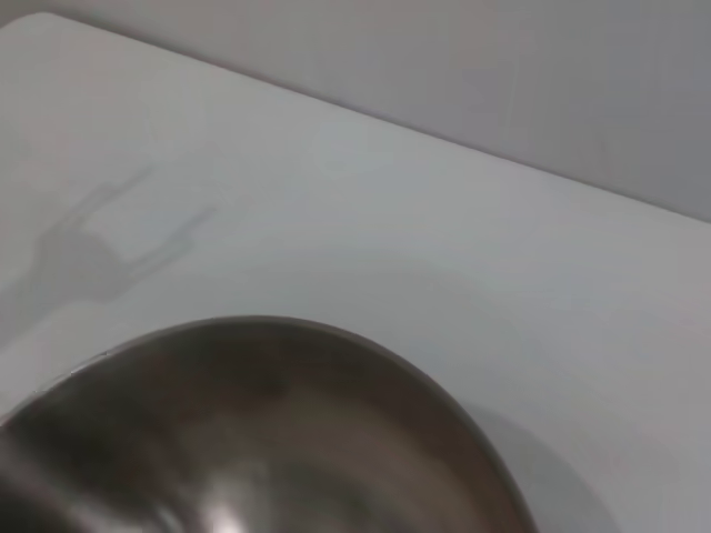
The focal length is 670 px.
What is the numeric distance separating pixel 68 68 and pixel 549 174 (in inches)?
16.69

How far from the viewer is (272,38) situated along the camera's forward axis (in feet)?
1.64

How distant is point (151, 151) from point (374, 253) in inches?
8.00

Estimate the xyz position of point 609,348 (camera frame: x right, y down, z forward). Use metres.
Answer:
(0.125, 0.041, 0.344)

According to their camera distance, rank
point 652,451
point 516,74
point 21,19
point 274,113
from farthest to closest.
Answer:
point 21,19
point 274,113
point 516,74
point 652,451

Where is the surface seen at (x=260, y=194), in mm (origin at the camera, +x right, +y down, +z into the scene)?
(-69, -49, 453)

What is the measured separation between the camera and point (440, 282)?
0.39 metres

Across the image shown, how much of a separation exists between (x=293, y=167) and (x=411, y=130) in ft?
0.29

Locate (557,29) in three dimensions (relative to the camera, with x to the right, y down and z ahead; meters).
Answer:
(0.101, -0.124, 0.353)

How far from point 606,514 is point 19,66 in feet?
1.94

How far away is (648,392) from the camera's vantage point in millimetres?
325

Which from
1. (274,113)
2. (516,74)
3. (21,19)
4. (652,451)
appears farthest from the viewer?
(21,19)

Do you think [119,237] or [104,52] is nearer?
[119,237]

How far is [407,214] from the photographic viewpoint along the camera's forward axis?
1.393 ft

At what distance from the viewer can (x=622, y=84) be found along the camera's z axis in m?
0.36

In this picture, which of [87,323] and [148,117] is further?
[148,117]

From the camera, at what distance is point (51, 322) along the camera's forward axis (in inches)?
15.83

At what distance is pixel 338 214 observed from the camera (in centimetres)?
43.2

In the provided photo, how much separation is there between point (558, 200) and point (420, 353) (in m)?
0.14

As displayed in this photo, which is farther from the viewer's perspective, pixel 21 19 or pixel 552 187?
pixel 21 19

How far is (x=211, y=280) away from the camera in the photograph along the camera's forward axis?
408 mm

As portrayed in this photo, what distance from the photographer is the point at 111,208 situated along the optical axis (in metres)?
0.46

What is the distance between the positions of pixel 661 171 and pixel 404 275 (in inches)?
6.17
